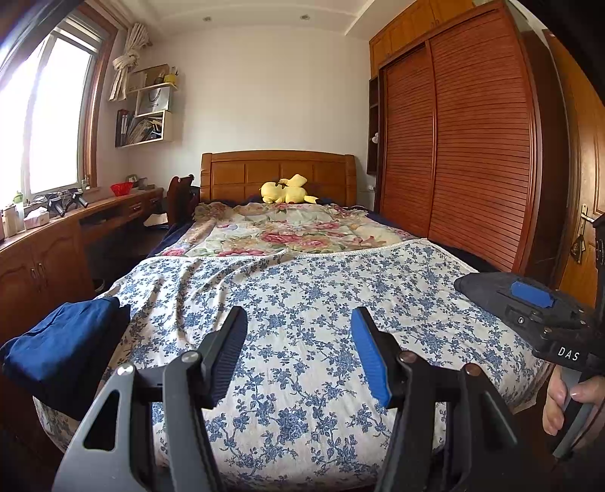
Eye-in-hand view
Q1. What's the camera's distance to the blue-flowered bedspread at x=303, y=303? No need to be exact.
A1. 66 cm.

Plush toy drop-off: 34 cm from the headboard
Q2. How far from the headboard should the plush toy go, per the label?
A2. 34 cm

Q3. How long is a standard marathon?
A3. A standard marathon is about 42.2 kilometres long.

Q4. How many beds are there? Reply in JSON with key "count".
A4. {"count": 1}

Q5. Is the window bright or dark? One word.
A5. Bright

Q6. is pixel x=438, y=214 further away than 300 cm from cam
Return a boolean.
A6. false

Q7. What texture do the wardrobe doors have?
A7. Horizontal wooden slats

